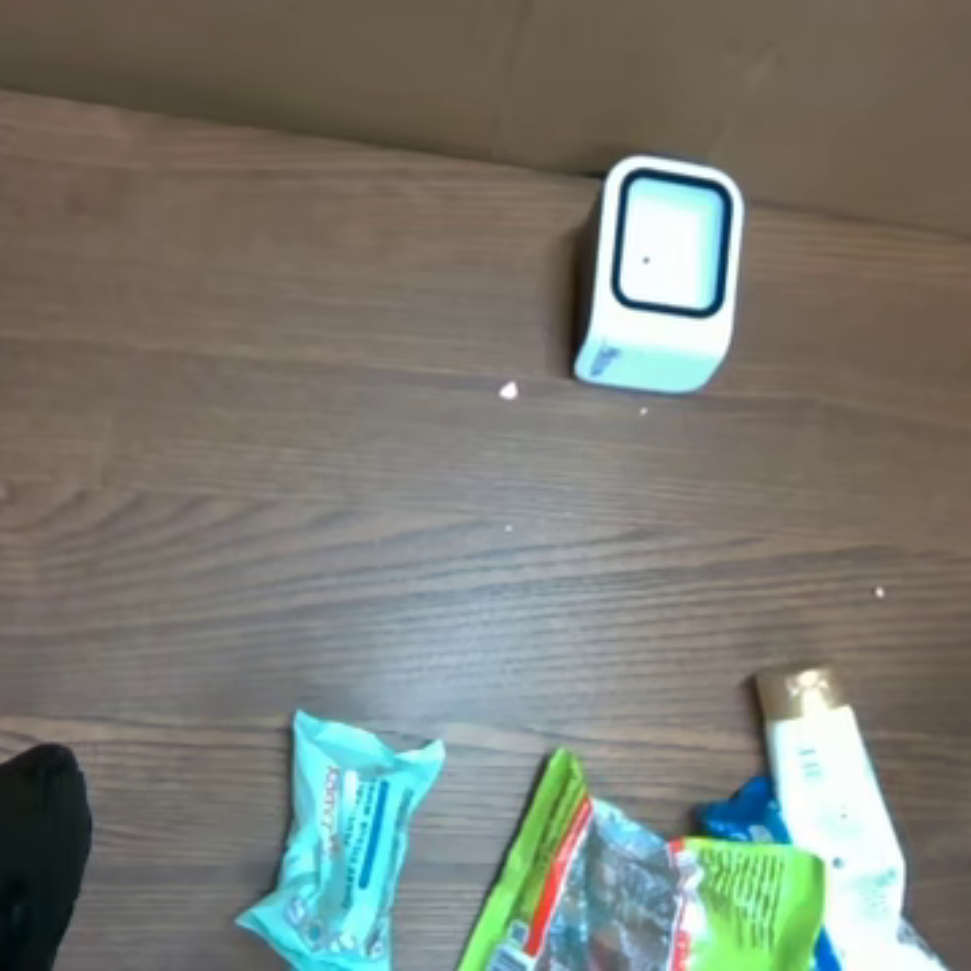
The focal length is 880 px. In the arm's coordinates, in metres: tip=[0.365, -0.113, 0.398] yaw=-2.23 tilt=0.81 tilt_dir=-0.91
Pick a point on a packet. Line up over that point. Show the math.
Packet: pixel (322, 918)
Where the gripper would land: (346, 784)
Offset right in the picture ≈ -0.007 m
Offset up in the picture ≈ -0.061 m
Picture right, in the arm's axes = (cos(yaw), sin(yaw)) = (cos(-2.23), sin(-2.23)) = (-0.612, -0.790)
Picture up, in the arm's axes = (-sin(yaw), cos(yaw)) = (0.790, -0.612)
Move = offset right × picture right + offset up × picture up = -0.007 × (-0.612, -0.790) + (-0.061) × (0.790, -0.612) = (-0.044, 0.043) m
Target = tip + move = (0.365, -0.113) + (-0.044, 0.043) = (0.321, -0.070) m
Length of the move = √((-0.044)² + 0.043²) = 0.062 m
Lined up before the move (within 0.02 m)? 0.062 ≥ 0.02, so no
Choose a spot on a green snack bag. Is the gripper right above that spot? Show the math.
Green snack bag: pixel (616, 899)
Where the gripper would land: (346, 784)
Offset right in the picture ≈ 0.138 m
Offset up in the picture ≈ -0.055 m
Picture right, in the arm's axes = (cos(yaw), sin(yaw)) = (cos(-2.23), sin(-2.23)) = (-0.612, -0.790)
Picture up, in the arm's axes = (-sin(yaw), cos(yaw)) = (0.790, -0.612)
Move = offset right × picture right + offset up × picture up = 0.138 × (-0.612, -0.790) + (-0.055) × (0.790, -0.612) = (-0.128, -0.075) m
Target = tip + move = (0.365, -0.113) + (-0.128, -0.075) = (0.237, -0.188) m
Length of the move = √((-0.128)² + (-0.075)²) = 0.148 m
Lined up (within 0.02 m)? 0.148 ≥ 0.02, so no
